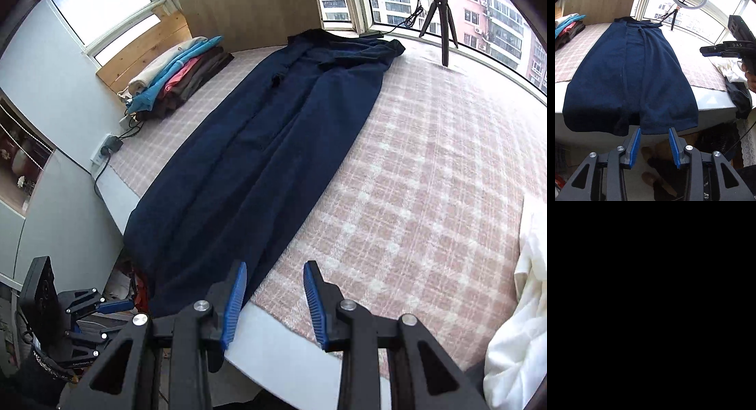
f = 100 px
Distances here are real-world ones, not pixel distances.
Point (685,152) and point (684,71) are 25.4 centimetres apart.
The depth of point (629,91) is 17.2 centimetres.
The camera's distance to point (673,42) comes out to 39.4 centimetres.
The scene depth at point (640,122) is 15.6 centimetres.
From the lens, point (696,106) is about 19.7 centimetres away.
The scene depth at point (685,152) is 7.0 centimetres.
